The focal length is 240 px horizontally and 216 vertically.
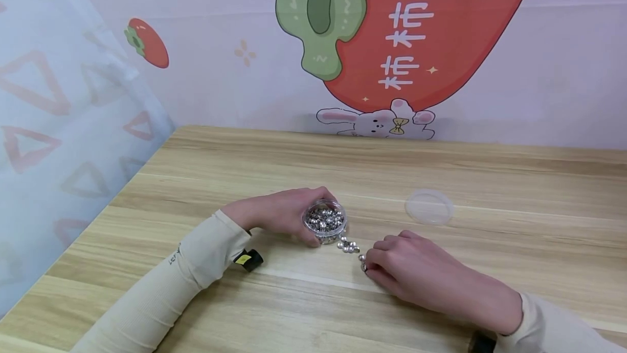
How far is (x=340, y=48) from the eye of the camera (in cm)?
39.3

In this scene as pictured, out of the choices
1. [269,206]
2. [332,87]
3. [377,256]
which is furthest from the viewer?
[332,87]

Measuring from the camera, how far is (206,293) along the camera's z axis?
337mm

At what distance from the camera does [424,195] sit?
0.42m

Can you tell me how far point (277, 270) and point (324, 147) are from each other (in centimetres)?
29.7

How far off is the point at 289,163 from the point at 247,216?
0.719 feet

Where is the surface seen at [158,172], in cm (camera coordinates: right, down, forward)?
(-32.7, -0.8, 50.9)

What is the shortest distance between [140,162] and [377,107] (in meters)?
0.55

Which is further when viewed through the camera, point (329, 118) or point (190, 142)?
point (190, 142)

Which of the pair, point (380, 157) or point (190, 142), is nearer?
point (380, 157)

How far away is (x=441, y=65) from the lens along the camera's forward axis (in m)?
0.39

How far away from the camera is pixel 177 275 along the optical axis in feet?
0.89

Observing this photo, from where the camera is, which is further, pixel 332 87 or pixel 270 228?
pixel 332 87

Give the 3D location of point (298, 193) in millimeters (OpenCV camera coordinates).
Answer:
(-23, 28, 358)

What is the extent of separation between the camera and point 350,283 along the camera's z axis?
330 mm

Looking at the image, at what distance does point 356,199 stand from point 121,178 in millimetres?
502

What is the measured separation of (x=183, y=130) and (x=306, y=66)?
0.37 meters

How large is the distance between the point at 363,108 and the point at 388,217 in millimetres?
237

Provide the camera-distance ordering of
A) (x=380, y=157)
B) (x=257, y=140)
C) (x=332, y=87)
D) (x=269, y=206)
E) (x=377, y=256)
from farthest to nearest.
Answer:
(x=257, y=140)
(x=380, y=157)
(x=332, y=87)
(x=269, y=206)
(x=377, y=256)

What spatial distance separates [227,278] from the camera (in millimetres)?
350

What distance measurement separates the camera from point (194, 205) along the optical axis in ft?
1.46

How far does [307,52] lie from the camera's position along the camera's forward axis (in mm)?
409

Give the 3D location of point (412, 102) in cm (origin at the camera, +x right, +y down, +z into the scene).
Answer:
(18.1, -15.0, 44.2)
